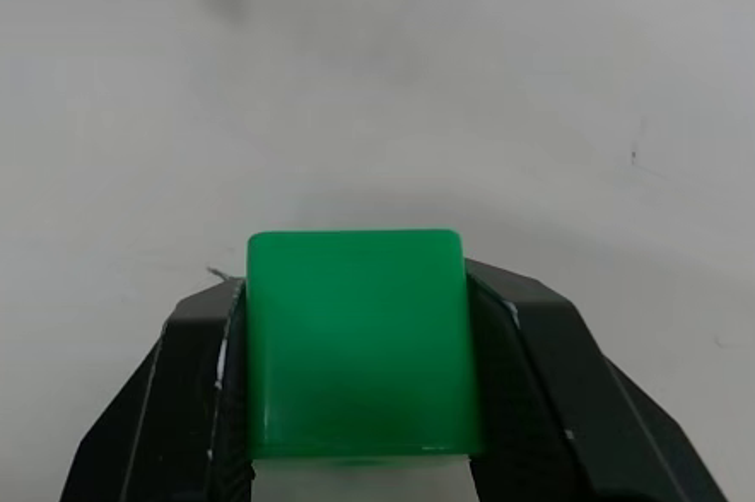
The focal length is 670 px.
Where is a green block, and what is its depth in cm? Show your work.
Position in the image: (359, 332)
Endpoints: (361, 231), (365, 458)
Size in the image = √((365 - 361)² + (458 - 231)²) = 227 px
Physical size ≈ 2.8 cm
Distance = focal length × physical size / size in the image = 670 × 2.8 / 227 = 8.3 cm
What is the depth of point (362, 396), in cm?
7.7
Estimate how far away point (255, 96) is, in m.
0.127
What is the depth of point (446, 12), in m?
0.139
